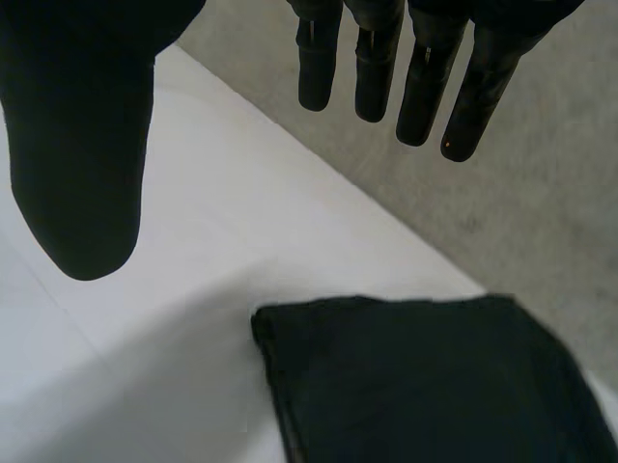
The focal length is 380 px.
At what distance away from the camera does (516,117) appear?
0.560 metres

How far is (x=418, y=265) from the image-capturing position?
0.563 metres

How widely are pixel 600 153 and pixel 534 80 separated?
13.6cm

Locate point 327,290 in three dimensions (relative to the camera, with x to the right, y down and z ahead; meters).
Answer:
(0.022, 0.062, 0.380)

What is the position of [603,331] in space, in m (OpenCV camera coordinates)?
(0.445, 0.154, 0.563)

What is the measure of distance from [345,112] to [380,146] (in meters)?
0.090

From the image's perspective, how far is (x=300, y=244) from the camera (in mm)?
418

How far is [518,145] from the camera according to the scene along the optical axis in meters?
0.566

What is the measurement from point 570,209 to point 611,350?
22.1cm

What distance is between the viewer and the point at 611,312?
553mm

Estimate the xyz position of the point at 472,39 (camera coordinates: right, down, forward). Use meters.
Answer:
(0.250, -0.284, 0.565)

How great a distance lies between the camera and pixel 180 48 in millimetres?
789

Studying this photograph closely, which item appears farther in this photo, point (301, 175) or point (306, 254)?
point (301, 175)

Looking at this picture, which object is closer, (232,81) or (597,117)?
(597,117)

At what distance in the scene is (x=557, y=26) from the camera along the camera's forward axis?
0.517 metres

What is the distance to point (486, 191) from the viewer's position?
0.599 m

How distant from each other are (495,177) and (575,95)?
146mm

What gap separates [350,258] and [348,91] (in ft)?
1.150

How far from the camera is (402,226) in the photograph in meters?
0.657

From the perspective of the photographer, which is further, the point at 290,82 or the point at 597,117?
the point at 290,82

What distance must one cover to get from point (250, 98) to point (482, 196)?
0.471 meters
